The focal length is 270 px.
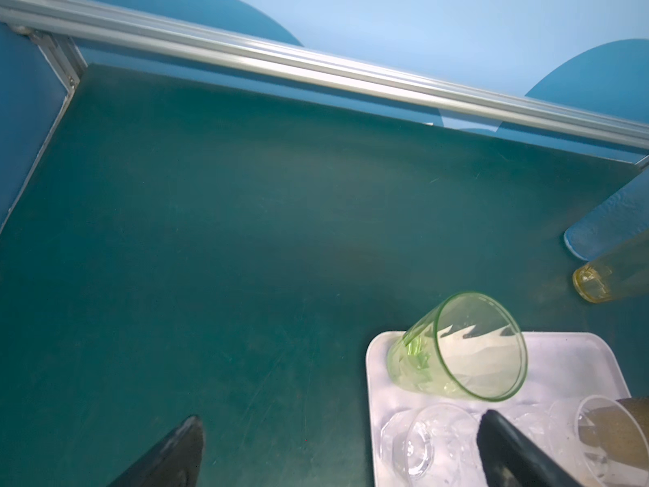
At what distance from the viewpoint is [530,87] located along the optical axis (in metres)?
0.49

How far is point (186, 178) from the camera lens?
394 mm

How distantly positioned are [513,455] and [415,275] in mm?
324

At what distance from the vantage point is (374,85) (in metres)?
0.45

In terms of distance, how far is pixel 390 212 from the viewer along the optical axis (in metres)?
0.42

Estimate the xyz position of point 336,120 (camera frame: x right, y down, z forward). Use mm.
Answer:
(22, -200, 492)

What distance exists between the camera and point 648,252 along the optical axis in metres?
0.33

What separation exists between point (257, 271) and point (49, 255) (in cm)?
22.6

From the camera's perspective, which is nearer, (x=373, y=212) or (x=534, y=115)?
(x=373, y=212)

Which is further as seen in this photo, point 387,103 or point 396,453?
point 387,103

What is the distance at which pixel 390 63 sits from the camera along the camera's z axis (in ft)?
1.54

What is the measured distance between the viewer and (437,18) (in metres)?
0.42

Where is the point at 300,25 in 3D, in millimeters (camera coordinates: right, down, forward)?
(-33, -296, 419)

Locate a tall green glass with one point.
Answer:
[454,350]

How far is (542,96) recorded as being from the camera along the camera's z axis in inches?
19.75

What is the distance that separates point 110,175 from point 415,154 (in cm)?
46.0

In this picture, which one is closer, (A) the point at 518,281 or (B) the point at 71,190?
(B) the point at 71,190

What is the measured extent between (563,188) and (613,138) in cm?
12.4
